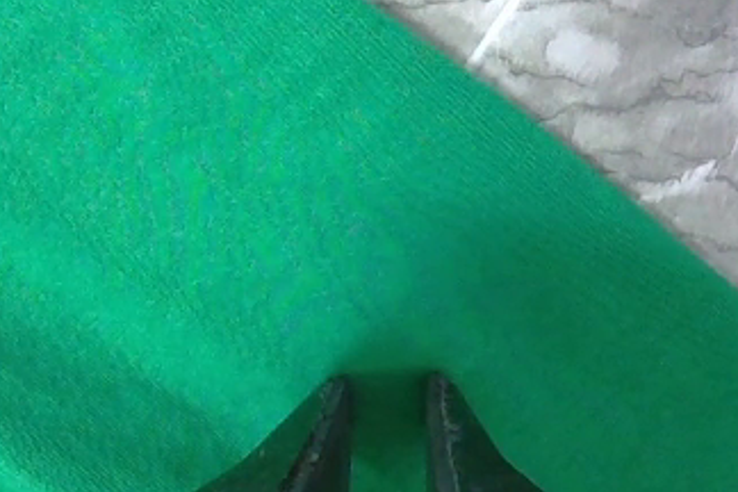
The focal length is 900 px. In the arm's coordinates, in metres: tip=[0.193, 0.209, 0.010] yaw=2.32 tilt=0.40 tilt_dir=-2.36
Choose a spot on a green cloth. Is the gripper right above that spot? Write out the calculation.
Green cloth: at (51, 171)
Where the gripper would land: (385, 397)
Error right in the image ~ -0.050 m
Error up in the image ~ 0.039 m
Image right, in the arm's axes = (cos(yaw), sin(yaw)) = (cos(2.32), sin(2.32)) = (-0.681, 0.732)
Image up, in the arm's axes = (-sin(yaw), cos(yaw)) = (-0.732, -0.681)
Move = error right * image right + error up * image up = -0.050 * (-0.681, 0.732) + 0.039 * (-0.732, -0.681) = (0.006, -0.063) m
Target = tip + move = (0.193, 0.209) + (0.006, -0.063) = (0.199, 0.146) m
Length of the move = sqrt(0.006**2 + (-0.063)**2) = 0.063 m
Lined up (within 0.02 m)? 0.063 >= 0.02, so no
